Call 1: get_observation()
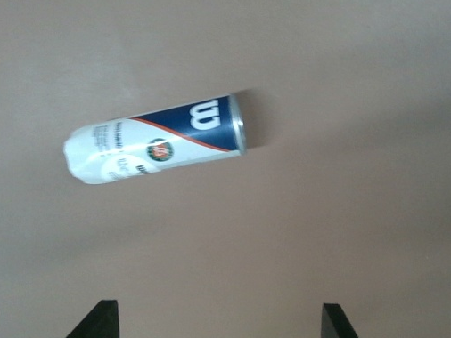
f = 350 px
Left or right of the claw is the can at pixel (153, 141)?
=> Left
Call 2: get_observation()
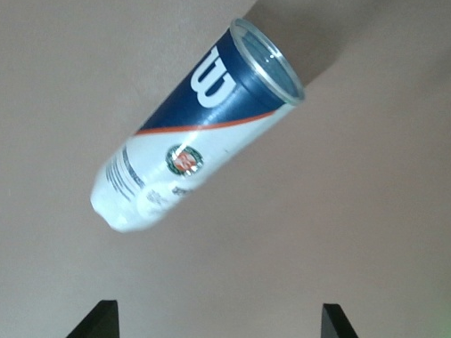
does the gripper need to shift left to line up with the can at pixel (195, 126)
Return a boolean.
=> True
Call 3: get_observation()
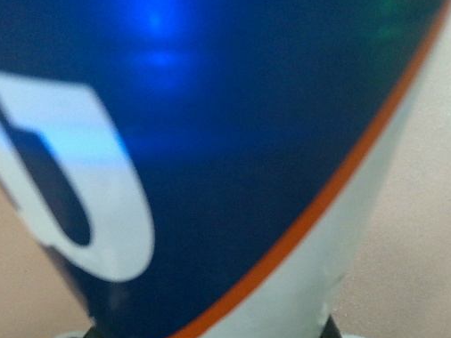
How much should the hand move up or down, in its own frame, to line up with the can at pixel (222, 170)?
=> Up by 75 millimetres
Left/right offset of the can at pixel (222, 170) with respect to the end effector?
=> Right by 7 millimetres
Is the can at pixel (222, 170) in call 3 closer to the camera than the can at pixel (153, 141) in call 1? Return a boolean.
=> True
